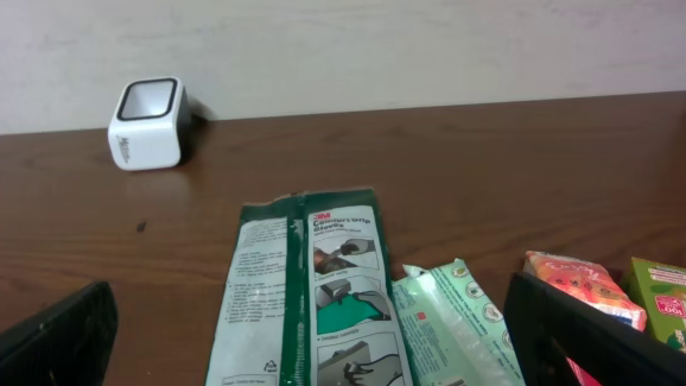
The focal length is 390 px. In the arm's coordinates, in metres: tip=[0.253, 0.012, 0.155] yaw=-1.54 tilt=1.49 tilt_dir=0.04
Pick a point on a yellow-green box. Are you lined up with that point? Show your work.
Yellow-green box: pixel (660, 298)
Going straight down, the gripper lands: below the image
Offset right in the image ≈ 0.206 m
Offset up in the image ≈ 0.101 m
Image right, in the arm's axes = (cos(yaw), sin(yaw)) = (cos(-1.54), sin(-1.54)) = (0.031, -1.000)
Image up, in the arm's axes = (-sin(yaw), cos(yaw)) = (1.000, 0.031)
Move = offset right * image right + offset up * image up = 0.206 * (0.031, -1.000) + 0.101 * (1.000, 0.031) = (0.107, -0.203) m
Goal = tip + move = (0.253, 0.012) + (0.107, -0.203) = (0.360, -0.191) m
Length of the move = sqrt(0.107^2 + (-0.203)^2) = 0.229 m
Lined up (within 0.02 m)? 0.229 >= 0.02, so no
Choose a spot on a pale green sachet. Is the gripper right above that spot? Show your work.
Pale green sachet: pixel (451, 327)
Going straight down, the gripper lands: below the image
Offset right in the image ≈ 0.081 m
Offset up in the image ≈ 0.101 m
Image right, in the arm's axes = (cos(yaw), sin(yaw)) = (cos(-1.54), sin(-1.54)) = (0.031, -1.000)
Image up, in the arm's axes = (-sin(yaw), cos(yaw)) = (1.000, 0.031)
Move = offset right * image right + offset up * image up = 0.081 * (0.031, -1.000) + 0.101 * (1.000, 0.031) = (0.104, -0.078) m
Goal = tip + move = (0.253, 0.012) + (0.104, -0.078) = (0.357, -0.066) m
Length of the move = sqrt(0.104^2 + (-0.078)^2) = 0.130 m
Lined up (within 0.02 m)? 0.130 >= 0.02, so no
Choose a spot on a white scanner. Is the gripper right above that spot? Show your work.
White scanner: pixel (147, 122)
Going straight down, the gripper lands: below the image
Offset right in the image ≈ -0.206 m
Offset up in the image ≈ 0.379 m
Image right, in the arm's axes = (cos(yaw), sin(yaw)) = (cos(-1.54), sin(-1.54)) = (0.031, -1.000)
Image up, in the arm's axes = (-sin(yaw), cos(yaw)) = (1.000, 0.031)
Move = offset right * image right + offset up * image up = -0.206 * (0.031, -1.000) + 0.379 * (1.000, 0.031) = (0.373, 0.218) m
Goal = tip + move = (0.253, 0.012) + (0.373, 0.218) = (0.626, 0.230) m
Length of the move = sqrt(0.373^2 + 0.218^2) = 0.432 m
Lined up (within 0.02 m)? 0.432 >= 0.02, so no
